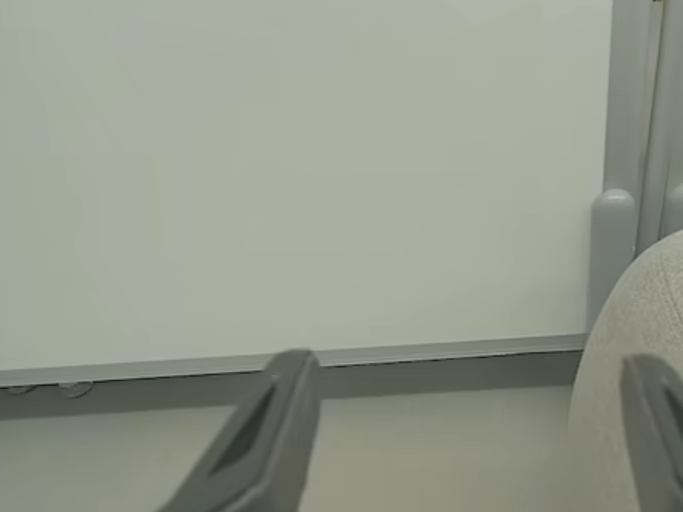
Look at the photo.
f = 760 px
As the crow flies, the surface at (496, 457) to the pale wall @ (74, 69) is 50.1 centimeters.
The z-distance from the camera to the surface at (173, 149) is 67.7 centimeters.
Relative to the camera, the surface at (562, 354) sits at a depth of 81.9 centimeters.
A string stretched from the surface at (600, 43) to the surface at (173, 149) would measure 36.8 centimeters.
